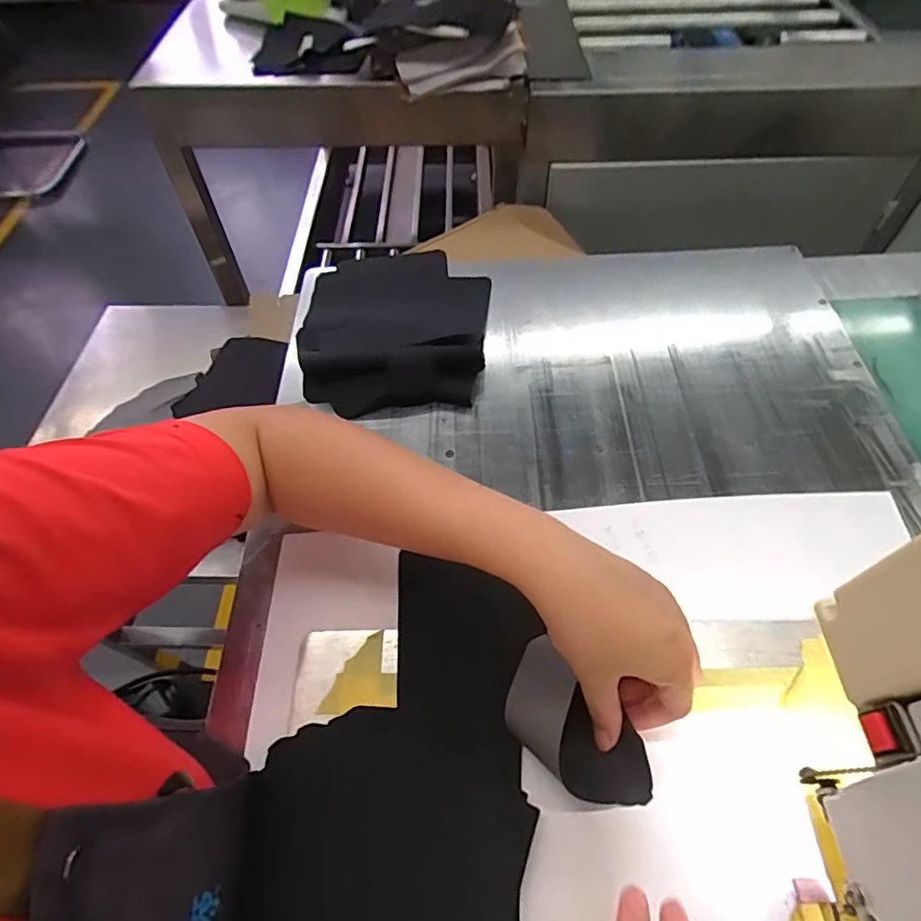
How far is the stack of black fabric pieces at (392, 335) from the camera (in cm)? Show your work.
Edge pixels: (295, 336), (485, 336)
Actual size ≈ 17.7 cm
Size in pixels = 485 - 295 = 190 px
Focal length ≈ 550 px
Depth = focal length · actual size / size in pixels = 550 · 17.7 / 190 = 51.2 cm
